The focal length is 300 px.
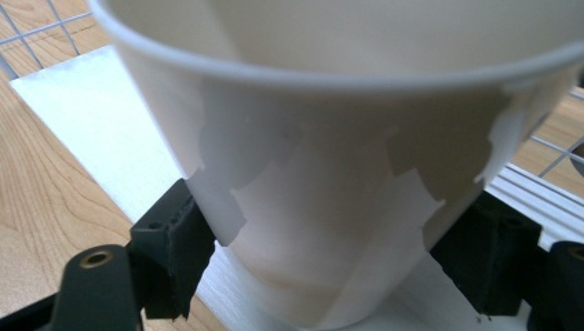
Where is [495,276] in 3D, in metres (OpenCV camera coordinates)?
(0.046, 0.025, 0.067)

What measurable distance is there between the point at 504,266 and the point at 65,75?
25.2 cm

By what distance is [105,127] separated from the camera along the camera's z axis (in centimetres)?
16.7

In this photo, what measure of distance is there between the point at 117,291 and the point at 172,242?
14 millimetres

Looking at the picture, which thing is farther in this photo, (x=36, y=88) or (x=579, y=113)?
(x=579, y=113)

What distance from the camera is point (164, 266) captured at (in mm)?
64

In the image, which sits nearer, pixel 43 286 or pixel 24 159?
pixel 43 286

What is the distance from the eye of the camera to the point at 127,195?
13.9 centimetres

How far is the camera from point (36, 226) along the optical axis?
0.145 meters

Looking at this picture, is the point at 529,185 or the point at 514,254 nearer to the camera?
the point at 514,254

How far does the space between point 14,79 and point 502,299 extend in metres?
0.274

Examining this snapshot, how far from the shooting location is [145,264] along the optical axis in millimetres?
65

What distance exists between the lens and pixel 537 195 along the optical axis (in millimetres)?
147

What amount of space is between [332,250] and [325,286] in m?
0.017

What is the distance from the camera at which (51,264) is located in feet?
0.437

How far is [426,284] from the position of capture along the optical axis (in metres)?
0.117

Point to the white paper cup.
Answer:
[345,159]

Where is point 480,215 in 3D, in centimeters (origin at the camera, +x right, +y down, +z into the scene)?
(4.4, 1.1, 6.9)
